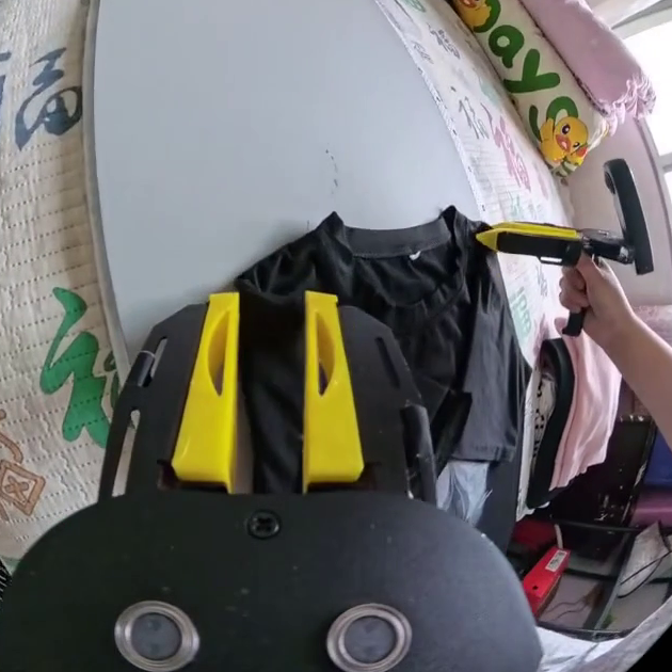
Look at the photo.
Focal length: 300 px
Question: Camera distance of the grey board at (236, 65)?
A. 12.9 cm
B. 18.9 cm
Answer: B

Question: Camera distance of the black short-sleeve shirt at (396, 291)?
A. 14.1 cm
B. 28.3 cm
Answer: B

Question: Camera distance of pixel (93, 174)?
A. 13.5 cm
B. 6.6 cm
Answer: A

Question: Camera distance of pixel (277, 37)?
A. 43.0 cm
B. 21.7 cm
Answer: B

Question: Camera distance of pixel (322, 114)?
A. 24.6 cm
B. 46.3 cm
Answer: A

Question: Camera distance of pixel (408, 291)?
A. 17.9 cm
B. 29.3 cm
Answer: B

